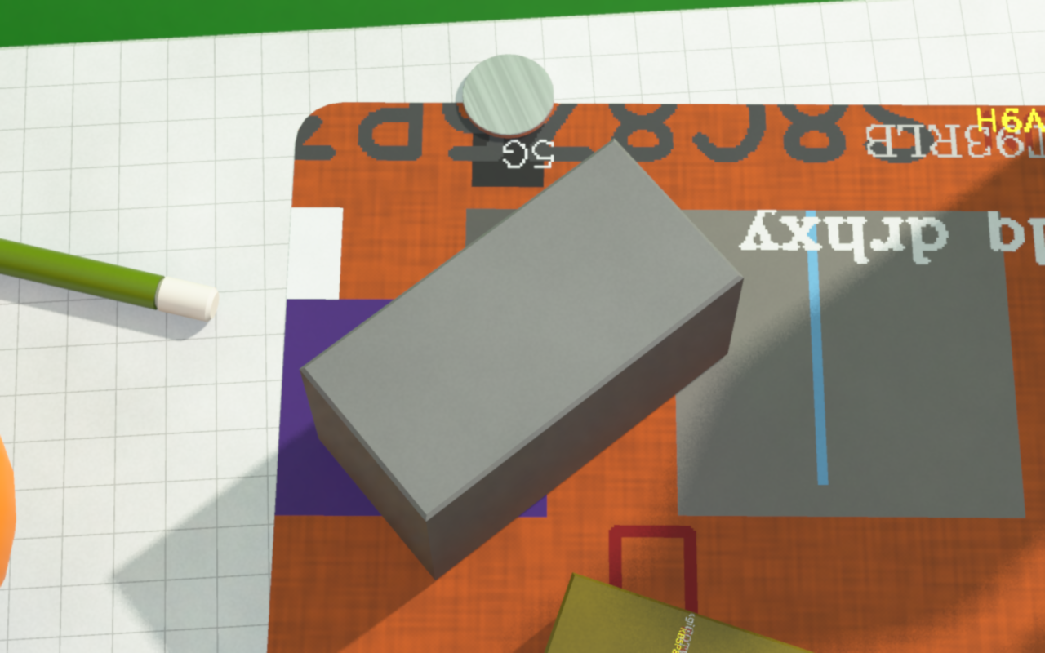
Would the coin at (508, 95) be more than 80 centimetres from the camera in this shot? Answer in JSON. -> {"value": false}
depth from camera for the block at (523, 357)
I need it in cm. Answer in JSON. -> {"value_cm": 46.7}
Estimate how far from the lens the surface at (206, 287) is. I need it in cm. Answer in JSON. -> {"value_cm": 51.6}
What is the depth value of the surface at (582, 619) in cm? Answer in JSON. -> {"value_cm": 46.3}
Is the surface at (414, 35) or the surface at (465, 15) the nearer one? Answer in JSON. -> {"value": "surface at (414, 35)"}
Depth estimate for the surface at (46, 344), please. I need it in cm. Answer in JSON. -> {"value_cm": 51.9}
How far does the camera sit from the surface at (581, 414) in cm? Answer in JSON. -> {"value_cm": 47.1}
